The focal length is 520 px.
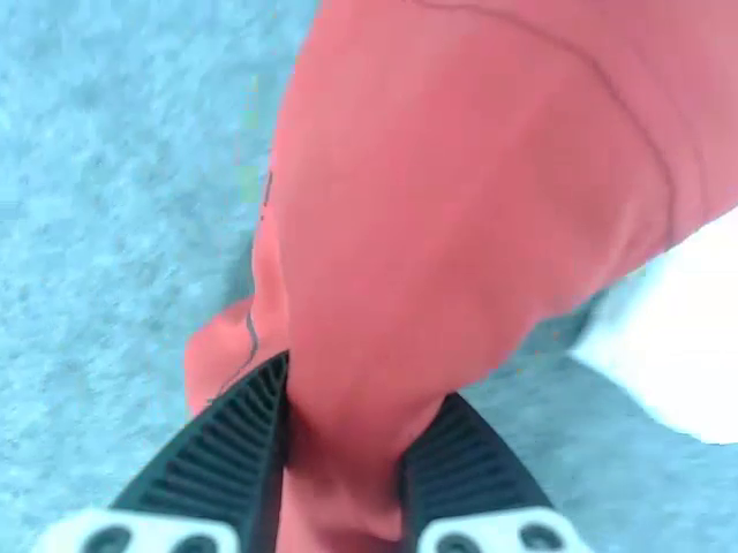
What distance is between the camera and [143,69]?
0.209 metres

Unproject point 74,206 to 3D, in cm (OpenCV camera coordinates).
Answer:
(-12.8, -3.0, 21.9)

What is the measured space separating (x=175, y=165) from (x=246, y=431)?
0.491 ft

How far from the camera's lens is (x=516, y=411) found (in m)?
0.215

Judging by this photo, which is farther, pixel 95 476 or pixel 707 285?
pixel 95 476

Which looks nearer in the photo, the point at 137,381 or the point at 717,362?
the point at 717,362

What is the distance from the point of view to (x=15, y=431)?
23.5cm

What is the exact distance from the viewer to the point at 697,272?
189 millimetres

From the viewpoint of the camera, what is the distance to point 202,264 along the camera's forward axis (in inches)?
8.57

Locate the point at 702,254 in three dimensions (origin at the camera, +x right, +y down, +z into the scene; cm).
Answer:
(11.6, -0.8, 18.8)

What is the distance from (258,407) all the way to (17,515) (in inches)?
8.49

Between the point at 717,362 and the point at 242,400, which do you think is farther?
the point at 717,362

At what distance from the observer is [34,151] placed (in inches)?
8.57

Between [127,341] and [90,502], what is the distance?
0.079 meters

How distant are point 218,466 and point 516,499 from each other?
0.050 metres

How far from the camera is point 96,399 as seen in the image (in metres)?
0.230

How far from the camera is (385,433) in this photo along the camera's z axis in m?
0.105
